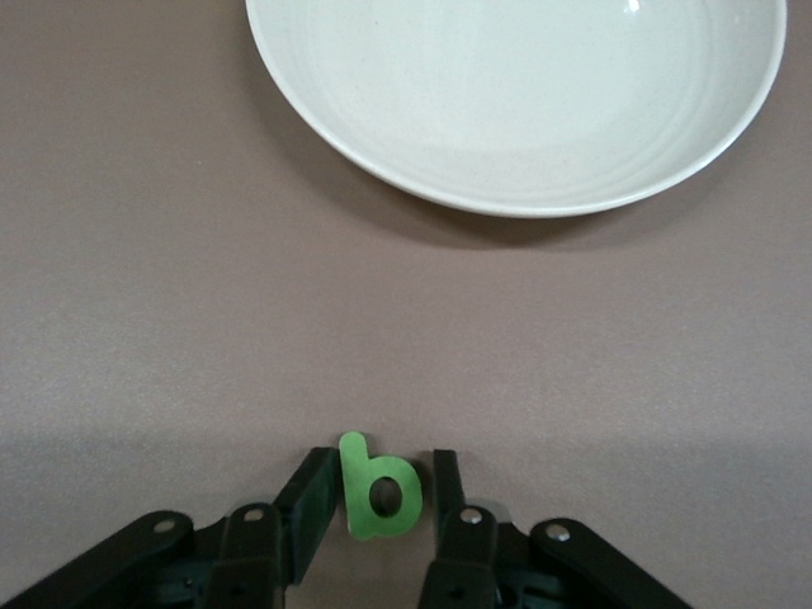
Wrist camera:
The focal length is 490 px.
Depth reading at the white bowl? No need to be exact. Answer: 0.19 meters.
